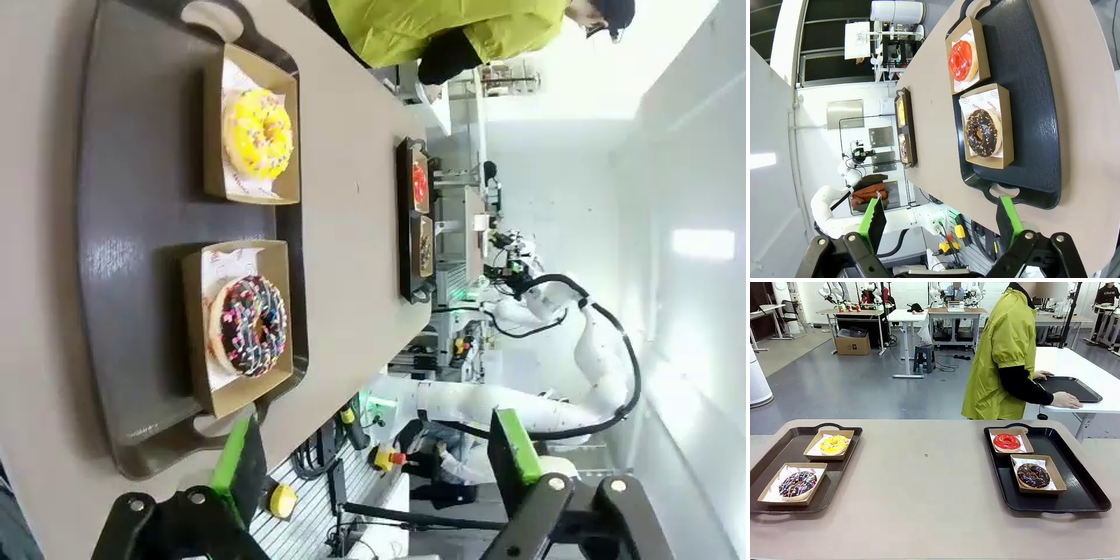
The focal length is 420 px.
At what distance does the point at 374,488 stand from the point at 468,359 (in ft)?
6.077

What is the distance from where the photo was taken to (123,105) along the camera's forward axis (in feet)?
0.851

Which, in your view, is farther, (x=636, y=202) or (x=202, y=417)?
(x=636, y=202)

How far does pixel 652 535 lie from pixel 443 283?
108.94 inches

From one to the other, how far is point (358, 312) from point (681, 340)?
329.2 cm

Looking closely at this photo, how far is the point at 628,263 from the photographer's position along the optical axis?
4.091 meters

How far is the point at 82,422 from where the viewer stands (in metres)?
0.232

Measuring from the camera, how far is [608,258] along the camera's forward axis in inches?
172.14

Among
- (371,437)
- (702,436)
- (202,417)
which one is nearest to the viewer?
(202,417)

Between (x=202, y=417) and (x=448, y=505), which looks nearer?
(x=202, y=417)

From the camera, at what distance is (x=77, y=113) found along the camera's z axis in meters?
0.222

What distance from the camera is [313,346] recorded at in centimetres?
55.9

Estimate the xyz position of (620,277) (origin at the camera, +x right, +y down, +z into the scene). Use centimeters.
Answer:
(287.4, -8.9, 430.6)

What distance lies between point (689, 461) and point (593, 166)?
329.3 cm

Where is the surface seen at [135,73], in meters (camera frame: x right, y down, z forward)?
(-0.186, -0.166, 0.264)

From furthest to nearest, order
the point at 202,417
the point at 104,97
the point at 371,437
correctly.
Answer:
the point at 371,437 → the point at 202,417 → the point at 104,97

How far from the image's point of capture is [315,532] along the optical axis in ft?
2.781

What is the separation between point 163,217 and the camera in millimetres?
309

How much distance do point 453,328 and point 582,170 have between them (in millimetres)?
2902

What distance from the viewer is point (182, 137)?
12.71 inches

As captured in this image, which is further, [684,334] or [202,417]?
[684,334]

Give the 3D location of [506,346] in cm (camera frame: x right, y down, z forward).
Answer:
(99.0, 45.1, 298.8)

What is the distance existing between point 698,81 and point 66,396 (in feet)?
11.527
